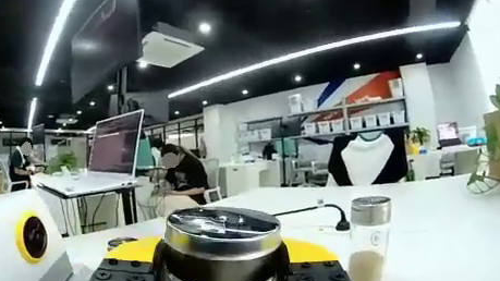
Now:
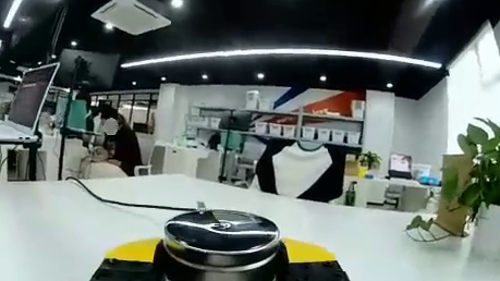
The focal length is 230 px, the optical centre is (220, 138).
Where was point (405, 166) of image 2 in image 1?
[453, 132]
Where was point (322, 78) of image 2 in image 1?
[356, 66]
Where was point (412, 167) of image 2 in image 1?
[459, 132]
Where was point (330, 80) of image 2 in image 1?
[364, 65]
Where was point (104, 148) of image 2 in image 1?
[166, 180]
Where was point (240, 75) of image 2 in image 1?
[278, 82]
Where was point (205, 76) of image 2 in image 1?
[245, 91]
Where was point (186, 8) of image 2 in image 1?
[214, 31]
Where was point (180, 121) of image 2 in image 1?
[230, 139]
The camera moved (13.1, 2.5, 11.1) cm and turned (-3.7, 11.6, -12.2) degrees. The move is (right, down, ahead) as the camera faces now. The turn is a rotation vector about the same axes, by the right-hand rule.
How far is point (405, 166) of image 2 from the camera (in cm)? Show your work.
Same point in image 1: (453, 132)
Lens distortion: too large to triangulate
Estimated depth: about 219.9 cm
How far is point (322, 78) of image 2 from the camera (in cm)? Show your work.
Same point in image 1: (356, 66)
Lens distortion: too large to triangulate
Estimated depth: about 478.3 cm
